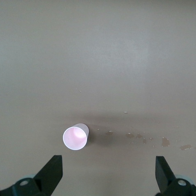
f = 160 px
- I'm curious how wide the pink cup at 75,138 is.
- About 3.3 in.
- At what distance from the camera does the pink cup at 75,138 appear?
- About 22.1 in.
